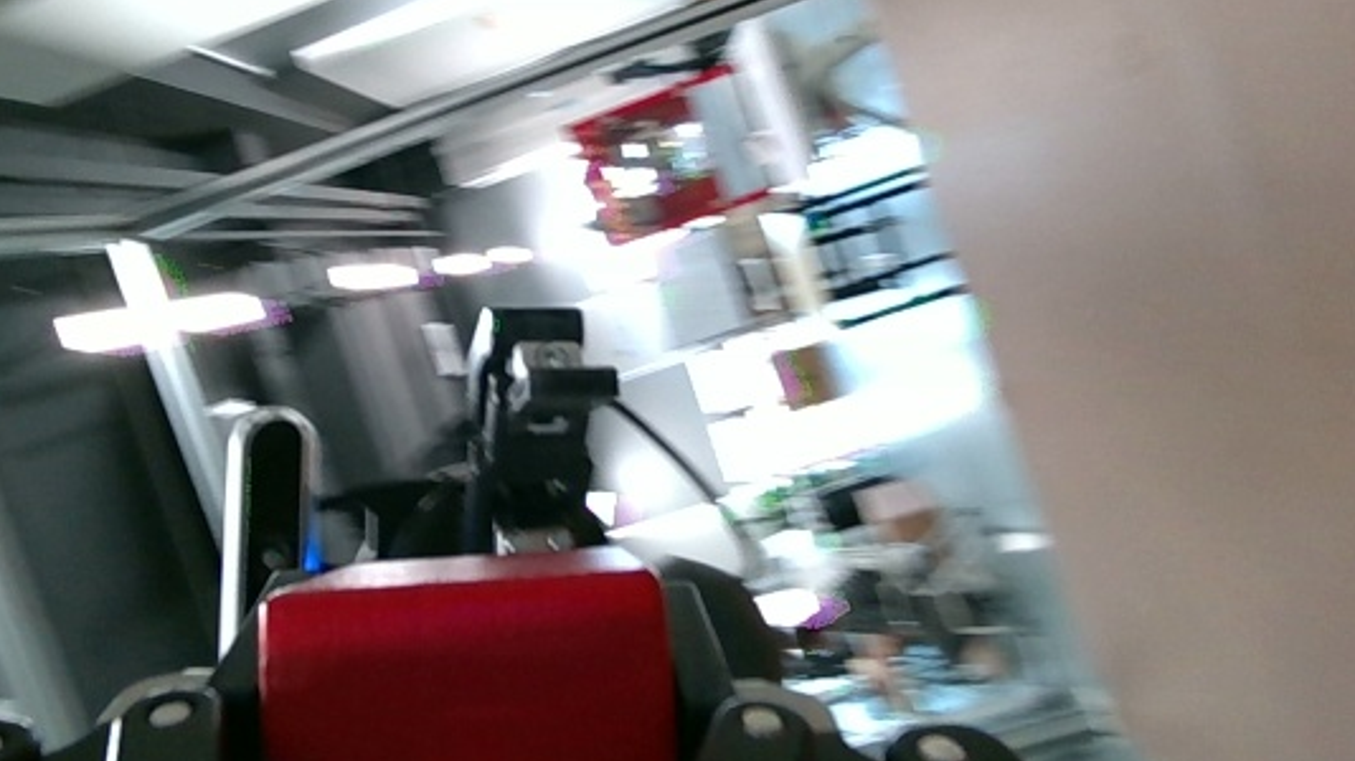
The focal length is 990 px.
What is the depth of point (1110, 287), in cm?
91.5
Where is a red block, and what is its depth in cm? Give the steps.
Position in the image: (470, 719)
Opposite edges: (262, 712), (673, 712)
Span in the image = 673 - 262 = 411 px
True span: about 5.1 cm
Distance from the camera = focal length * true span / span in the image = 990 * 5.1 / 411 = 12.3 cm
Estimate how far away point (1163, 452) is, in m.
0.924
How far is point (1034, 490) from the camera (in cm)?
143.3
